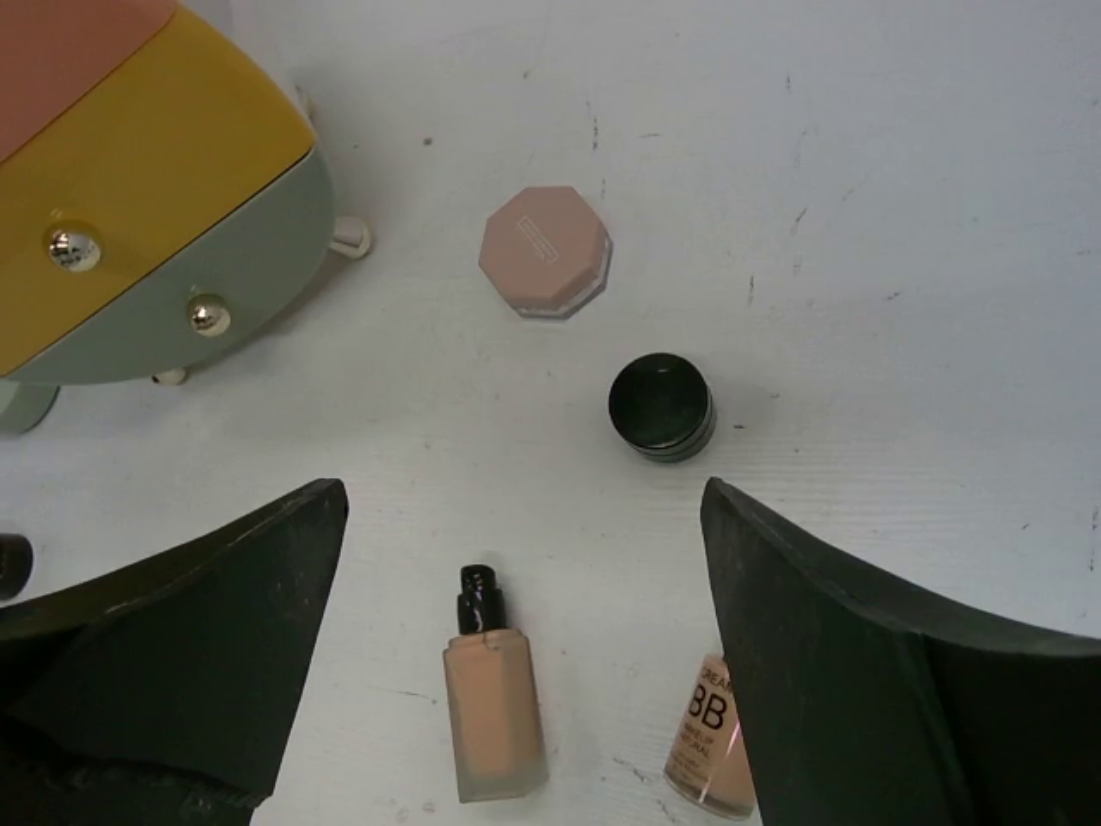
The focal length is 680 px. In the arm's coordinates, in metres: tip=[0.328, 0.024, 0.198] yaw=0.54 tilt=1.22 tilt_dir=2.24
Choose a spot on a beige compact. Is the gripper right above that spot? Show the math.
Beige compact: at (546, 253)
Going straight down, the gripper lands at: (669, 571)
Gap right in the picture ≈ -0.049 m
Gap up in the picture ≈ 0.156 m
Picture right, in the arm's axes = (cos(yaw), sin(yaw)) = (cos(0.54), sin(0.54)) = (0.858, 0.514)
Picture up, in the arm's axes = (-sin(yaw), cos(yaw)) = (-0.514, 0.858)
Move = gap right · picture right + gap up · picture up = -0.049 · (0.858, 0.514) + 0.156 · (-0.514, 0.858) = (-0.122, 0.109) m
New position = tip + move = (0.328, 0.024) + (-0.122, 0.109) = (0.206, 0.133) m
Distance to move = √((-0.122)² + 0.109²) = 0.164 m
Lined up (within 0.02 m)? 0.164 ≥ 0.02, so no
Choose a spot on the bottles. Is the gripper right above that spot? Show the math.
Bottles: at (494, 706)
Going straight down, the gripper lands at: (669, 571)
Gap right in the picture ≈ -0.073 m
Gap up in the picture ≈ -0.058 m
Picture right, in the arm's axes = (cos(yaw), sin(yaw)) = (cos(0.54), sin(0.54)) = (0.858, 0.514)
Picture up, in the arm's axes = (-sin(yaw), cos(yaw)) = (-0.514, 0.858)
Move = gap right · picture right + gap up · picture up = -0.073 · (0.858, 0.514) + (-0.058) · (-0.514, 0.858) = (-0.033, -0.087) m
New position = tip + move = (0.328, 0.024) + (-0.033, -0.087) = (0.295, -0.063) m
Distance to move = √((-0.033)² + (-0.087)²) = 0.093 m
Lined up (within 0.02 m)? 0.093 ≥ 0.02, so no
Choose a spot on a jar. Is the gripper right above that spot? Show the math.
Jar: at (663, 408)
Going straight down, the gripper lands at: (669, 571)
Gap right in the picture ≈ 0.006 m
Gap up in the picture ≈ 0.067 m
Picture right, in the arm's axes = (cos(yaw), sin(yaw)) = (cos(0.54), sin(0.54)) = (0.858, 0.514)
Picture up, in the arm's axes = (-sin(yaw), cos(yaw)) = (-0.514, 0.858)
Move = gap right · picture right + gap up · picture up = 0.006 · (0.858, 0.514) + 0.067 · (-0.514, 0.858) = (-0.029, 0.061) m
New position = tip + move = (0.328, 0.024) + (-0.029, 0.061) = (0.299, 0.085) m
Distance to move = √((-0.029)² + 0.061²) = 0.068 m
Lined up (within 0.02 m)? 0.068 ≥ 0.02, so no
